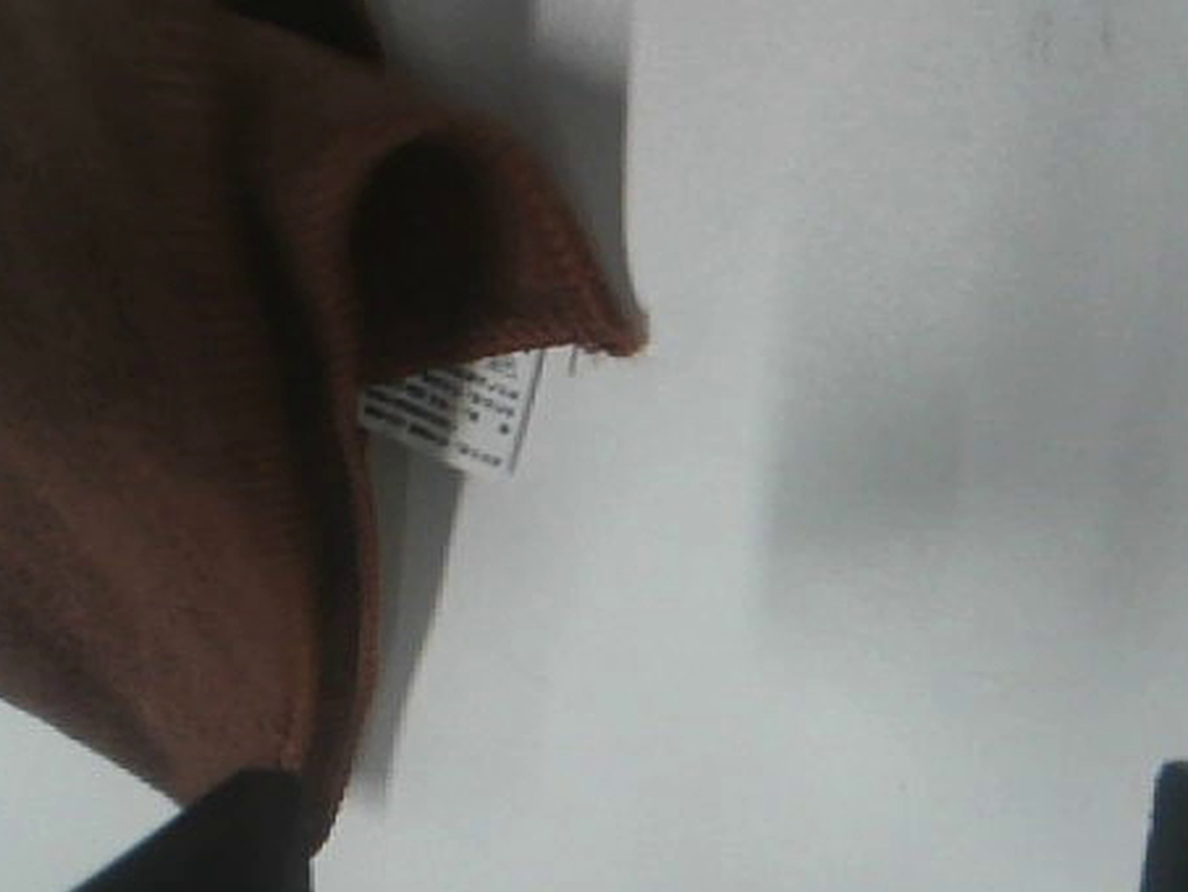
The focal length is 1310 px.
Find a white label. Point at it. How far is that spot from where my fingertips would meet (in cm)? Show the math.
Where the fingertips would meet: at (723, 862), depth ≈ 12.0 cm
White label: at (465, 410), depth ≈ 18.6 cm
Forward = object depth − fingertip depth = 18.6 − 12.0 = 6.6 cm
Right of the fingertips ≈ -3.7 cm
Down from the fingertips ≈ -4.7 cm
Total distance = √(forward² + right² + down²) = √(6.6² + (-3.7)² + (-4.7)²) = 8.9 cm
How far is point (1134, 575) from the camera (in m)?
0.153
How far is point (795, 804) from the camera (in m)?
0.182
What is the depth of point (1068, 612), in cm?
15.7
